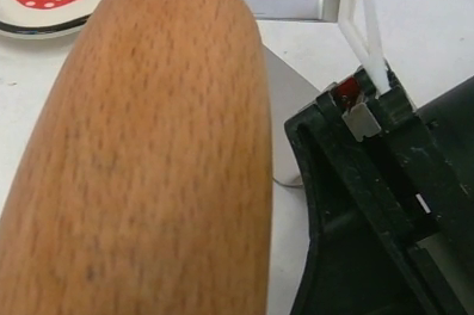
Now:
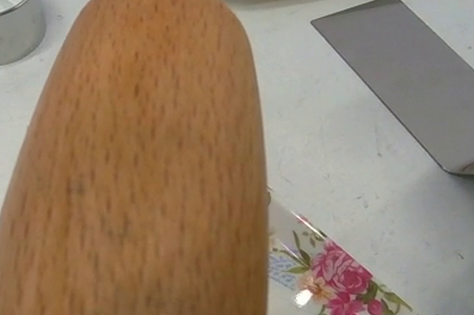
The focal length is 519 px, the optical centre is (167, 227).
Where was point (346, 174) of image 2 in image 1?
hidden
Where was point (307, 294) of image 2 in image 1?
out of view
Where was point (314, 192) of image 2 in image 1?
hidden
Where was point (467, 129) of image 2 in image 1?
hidden
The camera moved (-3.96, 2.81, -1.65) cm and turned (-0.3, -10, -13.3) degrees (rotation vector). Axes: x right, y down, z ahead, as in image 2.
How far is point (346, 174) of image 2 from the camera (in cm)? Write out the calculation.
Same point in image 1: hidden, so can't triangulate
Estimated depth ~ 28.1 cm
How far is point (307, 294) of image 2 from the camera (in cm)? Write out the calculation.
Same point in image 1: out of view, so can't triangulate
Estimated depth ~ 24.2 cm
